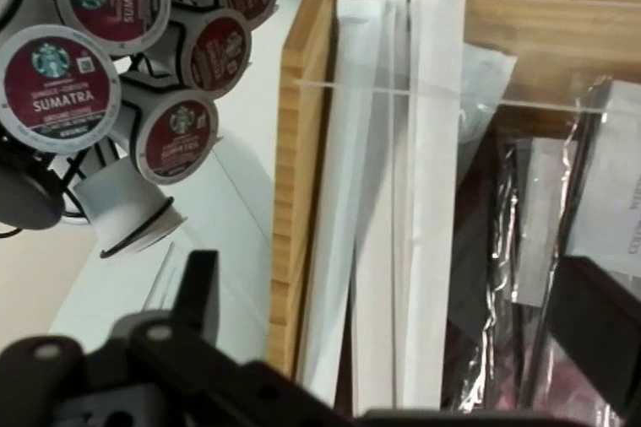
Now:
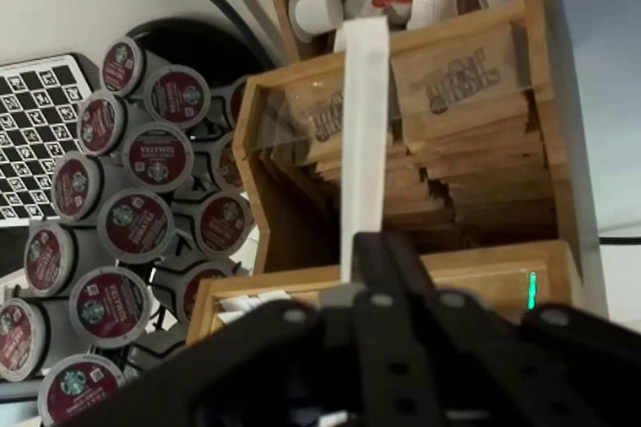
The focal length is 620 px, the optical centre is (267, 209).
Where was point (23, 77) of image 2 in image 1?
out of view
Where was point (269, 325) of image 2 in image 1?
on the gripper
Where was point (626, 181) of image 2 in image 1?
hidden
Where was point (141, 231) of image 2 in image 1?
out of view
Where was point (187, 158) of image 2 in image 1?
out of view
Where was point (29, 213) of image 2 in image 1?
out of view
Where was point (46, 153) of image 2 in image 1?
out of view
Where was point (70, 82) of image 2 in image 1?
out of view
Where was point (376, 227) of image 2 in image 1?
moved
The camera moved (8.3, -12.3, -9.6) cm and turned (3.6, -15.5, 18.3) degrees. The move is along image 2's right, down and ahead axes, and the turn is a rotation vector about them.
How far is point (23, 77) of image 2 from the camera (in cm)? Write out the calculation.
Same point in image 1: out of view, so can't triangulate
Depth ≈ 61.6 cm
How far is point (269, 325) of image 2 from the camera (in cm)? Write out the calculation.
Same point in image 1: it moves with the camera, so can't triangulate
Depth ≈ 11.6 cm
